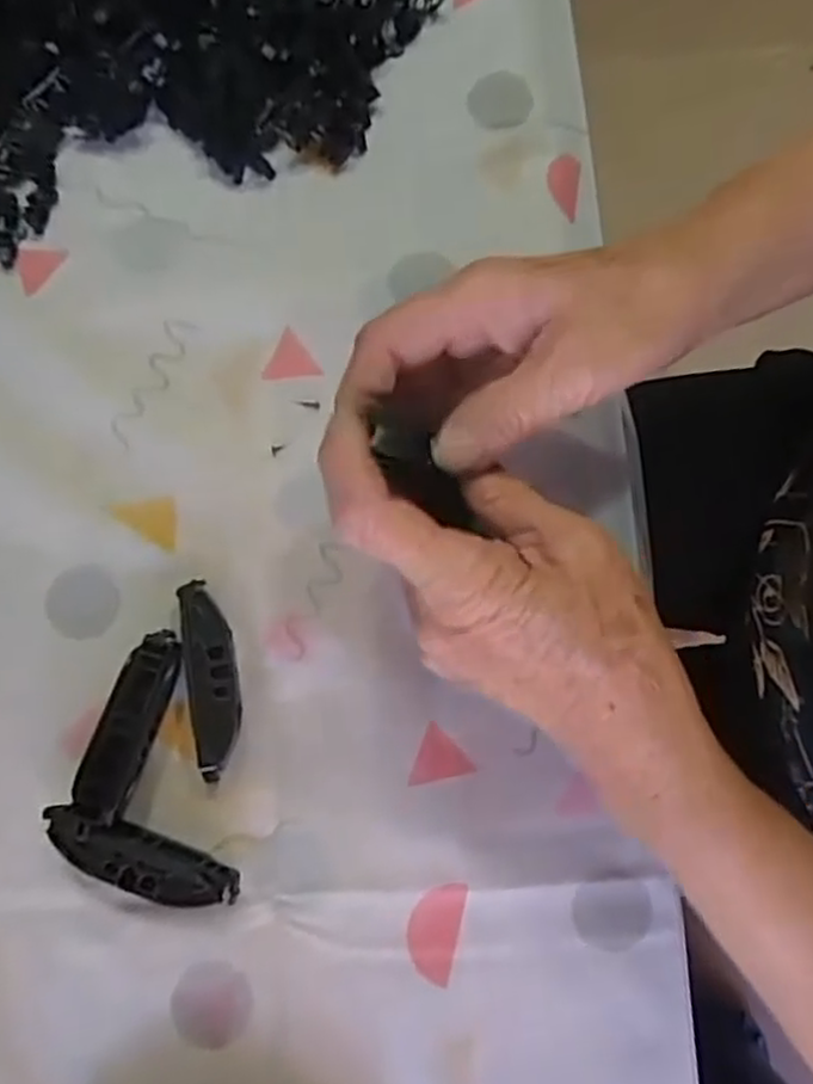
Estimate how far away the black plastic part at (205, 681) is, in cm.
35.1
